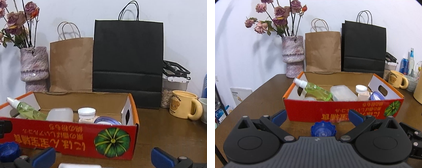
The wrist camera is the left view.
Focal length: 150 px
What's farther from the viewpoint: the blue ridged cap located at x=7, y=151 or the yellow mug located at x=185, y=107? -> I'd go with the yellow mug.
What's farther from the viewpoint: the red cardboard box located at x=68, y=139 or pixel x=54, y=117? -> I'd go with pixel x=54, y=117.
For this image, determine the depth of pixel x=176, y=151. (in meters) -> It's roughly 0.251 meters from the lens.
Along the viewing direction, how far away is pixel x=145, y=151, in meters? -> About 0.257 meters.
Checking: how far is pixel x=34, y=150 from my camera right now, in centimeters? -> Close to 24.8 centimeters.
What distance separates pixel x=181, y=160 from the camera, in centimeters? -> I'd estimate 7.7 centimeters.
